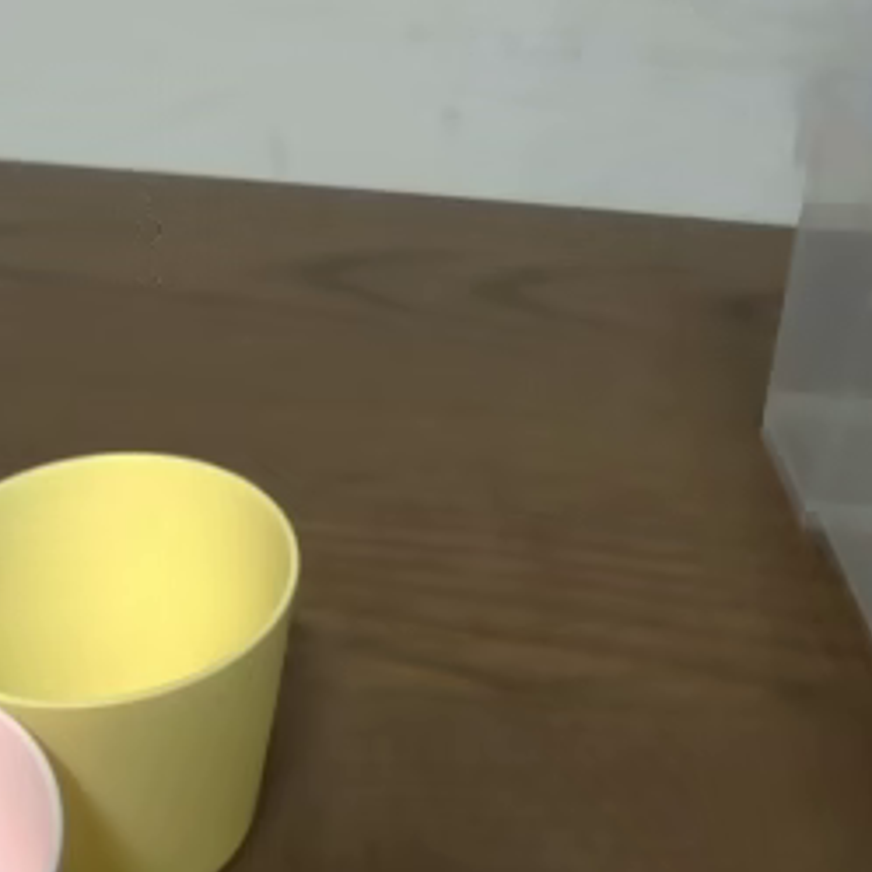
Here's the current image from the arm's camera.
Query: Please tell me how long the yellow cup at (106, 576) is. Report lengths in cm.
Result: 9.5 centimeters
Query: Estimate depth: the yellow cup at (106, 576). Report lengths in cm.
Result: 27.4 centimeters
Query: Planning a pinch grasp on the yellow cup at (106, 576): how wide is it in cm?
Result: 6.4 centimeters
